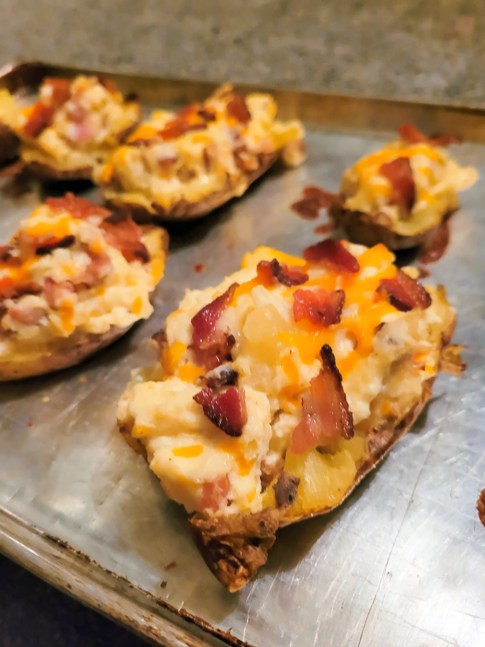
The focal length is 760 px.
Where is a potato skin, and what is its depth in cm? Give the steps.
Pixel: (198, 206)
Opposite edges: (133, 218), (278, 156)
Size in pixels = √((278 - 133)² + (218 - 156)²) = 158 px
Real size ≈ 6.5 cm
Depth = focal length × real size / size in pixels = 760 × 6.5 / 158 = 31.3 cm
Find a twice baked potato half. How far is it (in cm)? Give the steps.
Pixel: (286, 391)
Opposite edges: (174, 499), (412, 269)
Size in pixels = √((412 - 174)² + (499 - 269)²) = 331 px
Real size ≈ 9.6 cm
Depth = focal length × real size / size in pixels = 760 × 9.6 / 331 = 22.0 cm
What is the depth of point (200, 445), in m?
0.211
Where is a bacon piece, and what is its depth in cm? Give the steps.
Pixel: (323, 408)
Opposite edges: (313, 447), (331, 349)
Size in pixels = √((331 - 313)² + (447 - 349)²) = 100 px
Real size ≈ 2.8 cm
Depth = focal length × real size / size in pixels = 760 × 2.8 / 100 = 21.3 cm
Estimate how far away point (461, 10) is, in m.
0.373
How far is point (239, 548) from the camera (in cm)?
20.9
